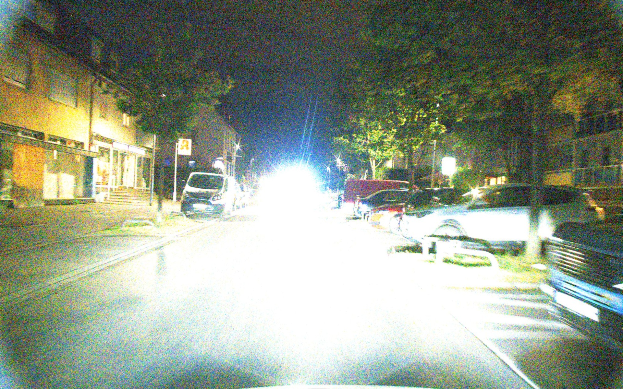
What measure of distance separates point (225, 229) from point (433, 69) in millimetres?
8794

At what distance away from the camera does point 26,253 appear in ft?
33.8

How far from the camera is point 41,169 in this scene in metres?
22.8

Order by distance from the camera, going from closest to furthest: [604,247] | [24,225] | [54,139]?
[604,247], [24,225], [54,139]

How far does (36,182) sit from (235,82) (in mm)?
10552

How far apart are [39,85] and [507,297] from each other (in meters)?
23.0

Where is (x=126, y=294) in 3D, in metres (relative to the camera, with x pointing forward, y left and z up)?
(7.09, 2.58, -1.33)

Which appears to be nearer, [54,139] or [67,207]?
[67,207]

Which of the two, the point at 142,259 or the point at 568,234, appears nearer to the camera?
the point at 568,234

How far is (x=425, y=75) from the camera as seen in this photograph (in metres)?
17.9

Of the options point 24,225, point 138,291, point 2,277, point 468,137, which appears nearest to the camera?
point 138,291

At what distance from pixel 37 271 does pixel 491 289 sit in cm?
705

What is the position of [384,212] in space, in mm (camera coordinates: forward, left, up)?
(17360, -2257, -679)

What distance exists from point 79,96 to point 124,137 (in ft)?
23.7

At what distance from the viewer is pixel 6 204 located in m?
20.1

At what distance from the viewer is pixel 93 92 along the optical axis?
96.3ft

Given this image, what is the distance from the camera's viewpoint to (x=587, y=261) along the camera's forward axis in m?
4.59

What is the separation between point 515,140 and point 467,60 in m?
32.9

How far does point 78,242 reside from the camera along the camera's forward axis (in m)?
12.4

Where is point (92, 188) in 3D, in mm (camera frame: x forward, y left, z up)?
(29047, 12417, 131)

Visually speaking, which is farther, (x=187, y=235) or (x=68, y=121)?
(x=68, y=121)

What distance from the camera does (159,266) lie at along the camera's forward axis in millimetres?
9582

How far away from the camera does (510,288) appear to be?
786 centimetres
